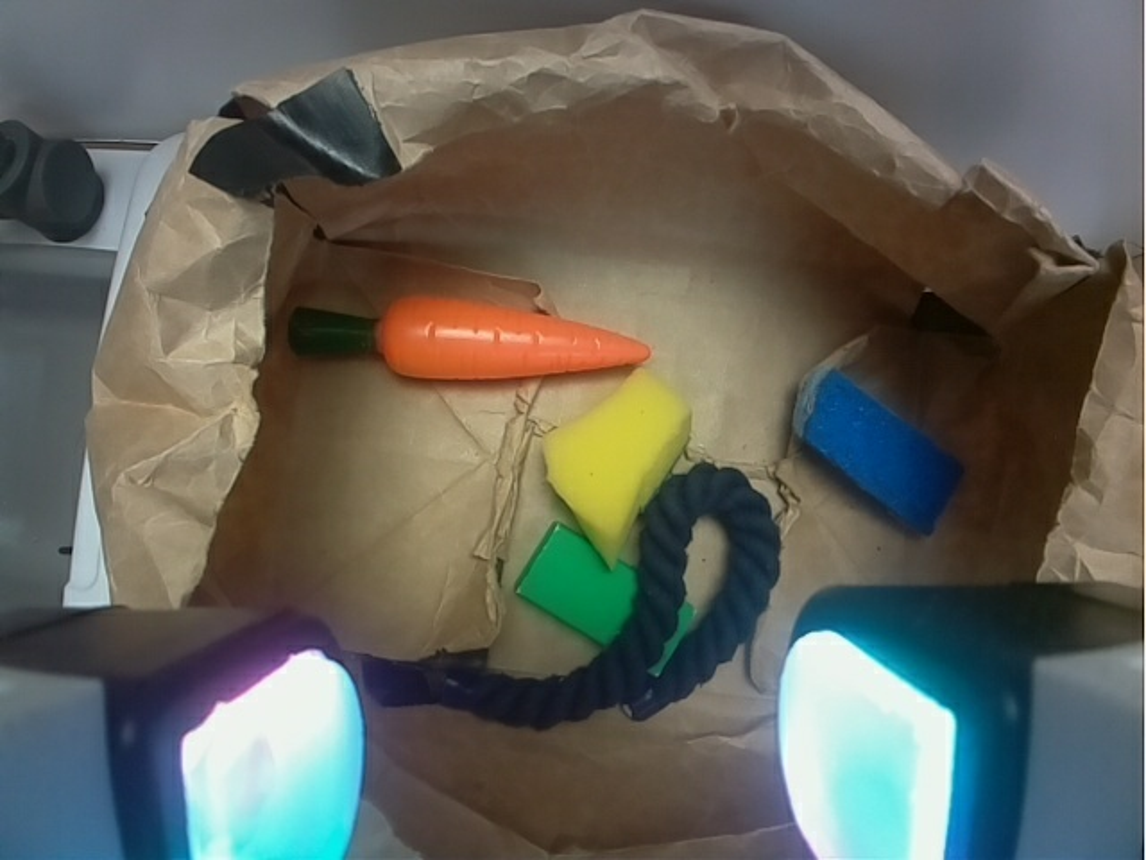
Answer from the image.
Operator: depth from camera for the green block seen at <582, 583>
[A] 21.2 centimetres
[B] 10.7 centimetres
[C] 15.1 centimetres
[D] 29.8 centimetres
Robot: [A]
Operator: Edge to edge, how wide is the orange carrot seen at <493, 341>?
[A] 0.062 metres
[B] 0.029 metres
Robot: [B]
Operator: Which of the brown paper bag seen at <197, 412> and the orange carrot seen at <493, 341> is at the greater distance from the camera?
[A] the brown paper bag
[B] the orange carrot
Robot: [B]
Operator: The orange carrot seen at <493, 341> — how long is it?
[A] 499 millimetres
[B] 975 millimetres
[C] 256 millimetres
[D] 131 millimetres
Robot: [D]
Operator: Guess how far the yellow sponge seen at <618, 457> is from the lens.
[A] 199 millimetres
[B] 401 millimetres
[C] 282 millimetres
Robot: [A]
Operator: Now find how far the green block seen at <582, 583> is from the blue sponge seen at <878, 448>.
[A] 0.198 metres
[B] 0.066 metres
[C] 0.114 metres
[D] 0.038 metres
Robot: [C]
